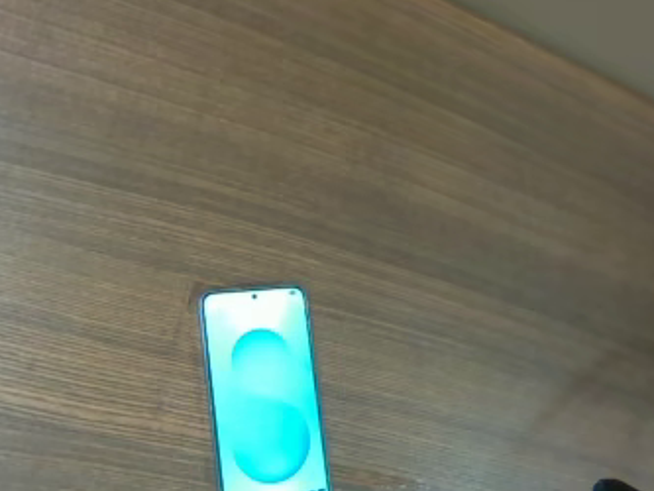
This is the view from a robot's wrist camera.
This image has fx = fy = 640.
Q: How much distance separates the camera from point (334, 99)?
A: Point (334, 99) sits about 466 mm away.
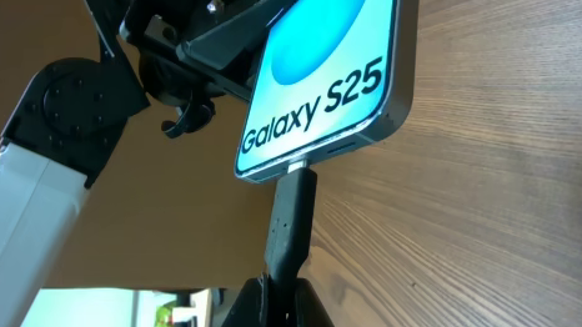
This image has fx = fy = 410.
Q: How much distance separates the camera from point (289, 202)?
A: Point (289, 202) sits about 102 mm away.
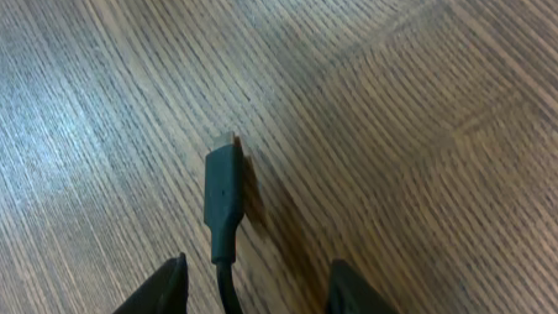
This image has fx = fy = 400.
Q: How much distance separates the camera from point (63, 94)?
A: Point (63, 94) sits about 144 mm away.
